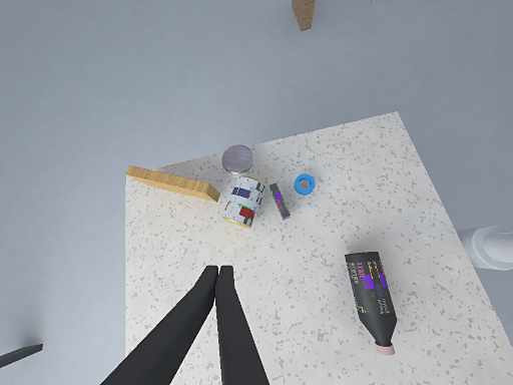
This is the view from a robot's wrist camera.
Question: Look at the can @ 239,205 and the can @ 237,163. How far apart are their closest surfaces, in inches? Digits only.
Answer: 0.5

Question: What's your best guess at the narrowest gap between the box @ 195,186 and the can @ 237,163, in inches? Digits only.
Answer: 2.2

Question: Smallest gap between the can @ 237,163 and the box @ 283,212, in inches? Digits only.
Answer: 2.8

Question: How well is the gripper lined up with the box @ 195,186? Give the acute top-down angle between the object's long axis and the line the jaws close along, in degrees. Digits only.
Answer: 15

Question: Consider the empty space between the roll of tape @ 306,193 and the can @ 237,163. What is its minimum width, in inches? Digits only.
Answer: 4.6

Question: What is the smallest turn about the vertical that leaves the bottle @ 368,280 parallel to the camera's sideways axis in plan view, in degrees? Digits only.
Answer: 83

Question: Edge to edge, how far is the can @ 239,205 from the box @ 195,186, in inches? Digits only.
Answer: 1.6

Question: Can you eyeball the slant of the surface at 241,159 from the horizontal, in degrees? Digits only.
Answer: 0

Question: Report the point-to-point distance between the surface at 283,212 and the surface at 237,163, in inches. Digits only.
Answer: 6.7

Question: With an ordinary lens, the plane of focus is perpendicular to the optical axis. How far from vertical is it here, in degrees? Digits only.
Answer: 73

